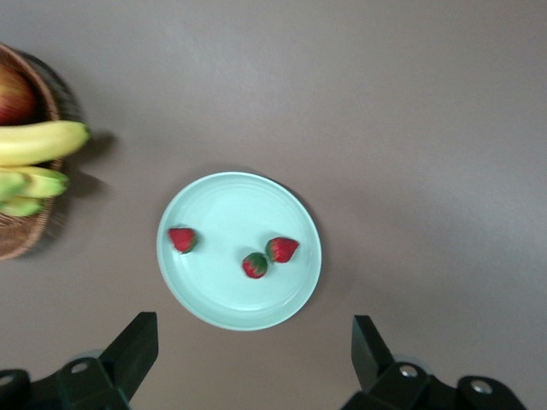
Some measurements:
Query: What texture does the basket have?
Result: A woven, wicker-like texture
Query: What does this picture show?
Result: A robot gripper's view of a gray surface with three strawberries on a pale mint plate and a basket of fruit at the left edge.
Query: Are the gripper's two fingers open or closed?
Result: The gripper's two fingers are open, with a wide gap between them.
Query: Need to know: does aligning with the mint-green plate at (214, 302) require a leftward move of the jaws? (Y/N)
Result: Y
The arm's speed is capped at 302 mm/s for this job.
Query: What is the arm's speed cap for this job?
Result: 302 mm/s
